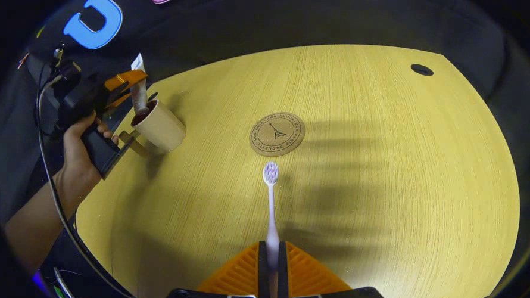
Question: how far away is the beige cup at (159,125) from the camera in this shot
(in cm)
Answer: 33.0 centimeters

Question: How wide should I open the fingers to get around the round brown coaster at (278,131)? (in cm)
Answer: 9.3 centimeters

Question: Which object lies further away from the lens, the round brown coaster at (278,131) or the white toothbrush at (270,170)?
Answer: The round brown coaster

